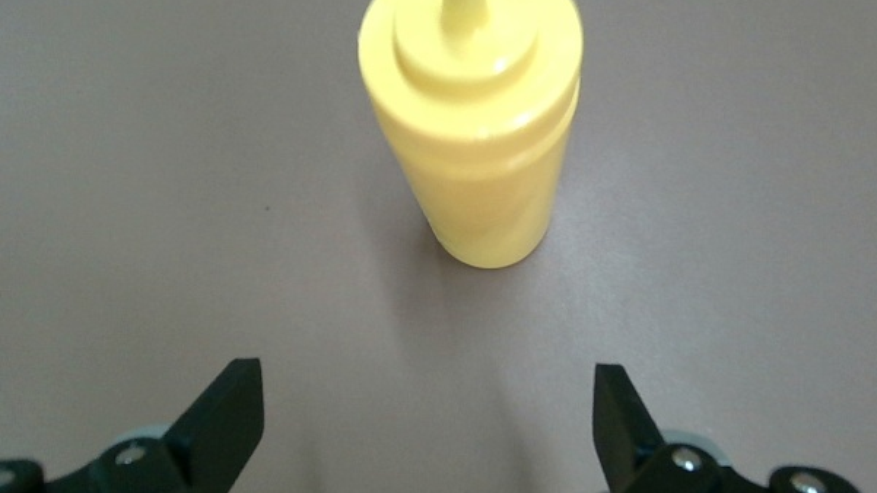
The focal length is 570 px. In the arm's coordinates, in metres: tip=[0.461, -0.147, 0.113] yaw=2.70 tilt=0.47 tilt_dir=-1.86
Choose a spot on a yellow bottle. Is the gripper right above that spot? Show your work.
Yellow bottle: at (472, 37)
Where the gripper would land: (466, 376)
Error right in the image ~ 0.016 m
Error up in the image ~ 0.078 m
Image right, in the arm's axes = (cos(yaw), sin(yaw)) = (cos(2.70), sin(2.70)) = (-0.904, 0.427)
Image up, in the arm's axes = (-sin(yaw), cos(yaw)) = (-0.427, -0.904)
Move = error right * image right + error up * image up = 0.016 * (-0.904, 0.427) + 0.078 * (-0.427, -0.904) = (-0.048, -0.064) m
Goal = tip + move = (0.461, -0.147) + (-0.048, -0.064) = (0.413, -0.211) m
Length of the move = sqrt((-0.048)**2 + (-0.064)**2) = 0.080 m
Lined up (within 0.02 m)? 0.080 >= 0.02, so no
